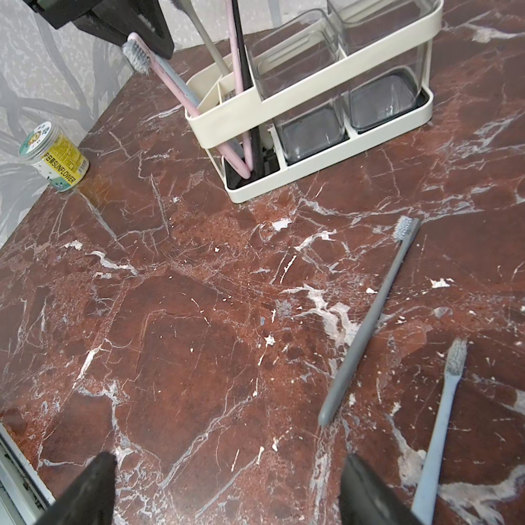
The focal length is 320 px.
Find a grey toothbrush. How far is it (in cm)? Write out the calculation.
Location: (409, 225)
Opposite edges: (321, 426), (411, 218)
Apparent size = sqrt((411 - 321)**2 + (426 - 218)**2) = 227 px
Actual size ~ 18.4 cm
Distance from the camera = focal length * actual size / apparent size = 320 * 18.4 / 227 = 25.9 cm
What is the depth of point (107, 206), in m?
0.523
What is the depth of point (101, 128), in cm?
67.6
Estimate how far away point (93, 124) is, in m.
0.764
